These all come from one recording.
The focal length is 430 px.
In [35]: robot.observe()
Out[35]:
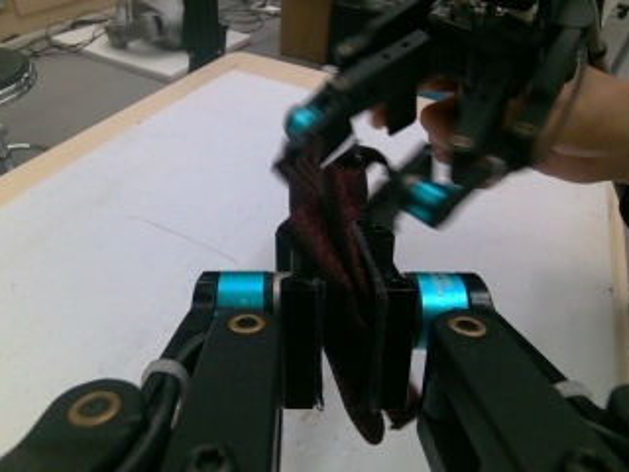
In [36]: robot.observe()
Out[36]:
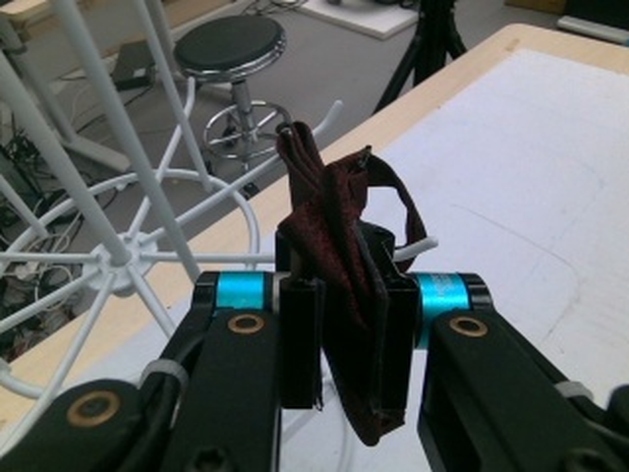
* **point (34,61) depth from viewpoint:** 1396 mm.
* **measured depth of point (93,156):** 1571 mm.
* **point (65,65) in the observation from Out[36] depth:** 1505 mm.
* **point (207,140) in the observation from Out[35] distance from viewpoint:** 476 mm.
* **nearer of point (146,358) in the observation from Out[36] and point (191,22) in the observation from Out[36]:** Point (146,358) in the observation from Out[36].
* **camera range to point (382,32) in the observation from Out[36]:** 2040 mm.
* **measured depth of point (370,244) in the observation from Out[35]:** 98 mm.
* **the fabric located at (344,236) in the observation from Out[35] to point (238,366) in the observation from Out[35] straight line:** 41 mm.
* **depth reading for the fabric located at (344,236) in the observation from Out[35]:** 94 mm.
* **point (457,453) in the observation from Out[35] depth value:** 71 mm.
